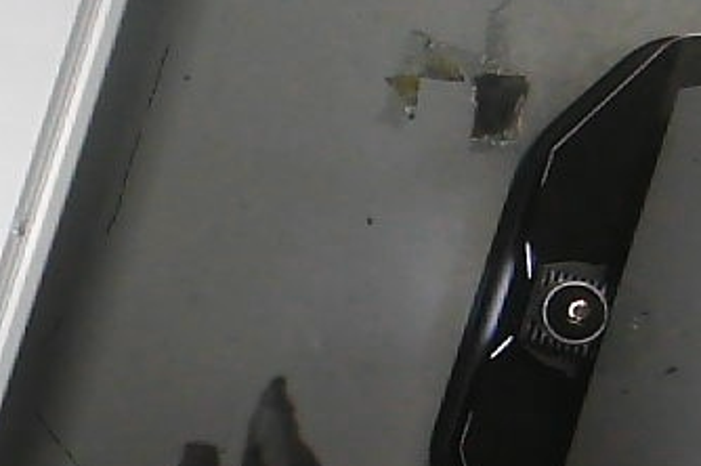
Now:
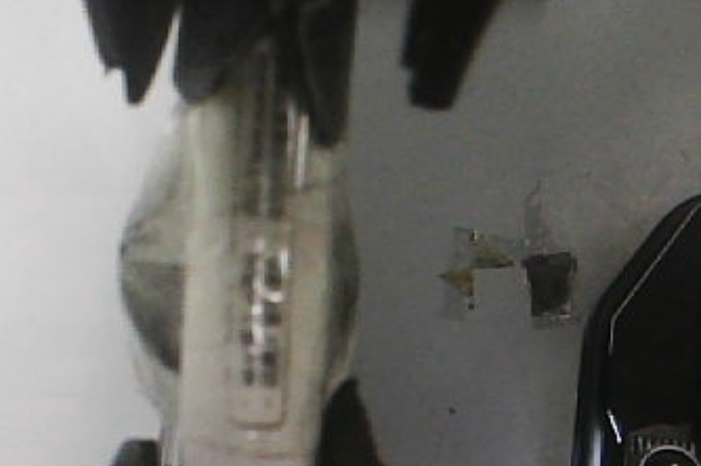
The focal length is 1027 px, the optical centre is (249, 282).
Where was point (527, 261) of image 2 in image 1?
[479, 78]
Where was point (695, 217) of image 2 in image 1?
[661, 56]
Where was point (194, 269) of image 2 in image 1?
moved
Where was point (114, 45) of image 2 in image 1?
moved
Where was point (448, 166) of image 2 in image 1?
out of view
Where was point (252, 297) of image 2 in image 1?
moved
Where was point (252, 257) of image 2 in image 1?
moved
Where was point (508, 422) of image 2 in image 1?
[424, 241]
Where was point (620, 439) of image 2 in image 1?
[531, 272]
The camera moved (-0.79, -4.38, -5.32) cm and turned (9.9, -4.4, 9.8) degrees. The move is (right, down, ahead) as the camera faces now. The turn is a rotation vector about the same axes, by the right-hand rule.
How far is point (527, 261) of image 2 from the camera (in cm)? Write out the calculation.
Same point in image 1: (479, 78)
Lens distortion: small
With the camera's turn undone = (479, 78) rotated by (-9.9, 4.4, -9.8) degrees = (534, 213)
Disparity in y = 213 - 261 = -48 px
Pixels from centre = 213 - 282 = -69 px
Depth = (focal length * move down - pixels from centre * move ahead) / disparity = (1027 * (-4.38) - (-69) * (-5.32)) / (-48) = (-4498.26 - 367.08) / (-48) = -4865.34 / (-48) = 101.4 cm
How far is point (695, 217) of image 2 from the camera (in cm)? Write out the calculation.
Same point in image 1: (661, 56)
Lens distortion: small
With the camera's turn undone = (661, 56) rotated by (-9.9, 4.4, -9.8) degrees = (712, 159)
Disparity in y = 159 - 217 = -58 px
Pixels from centre = 159 - 282 = -123 px
Depth = (focal length * move down - pixels from centre * move ahead) / disparity = (1027 * (-4.38) - (-123) * (-5.32)) / (-58) = (-4498.26 - 654.36) / (-58) = -5152.62 / (-58) = 88.8 cm
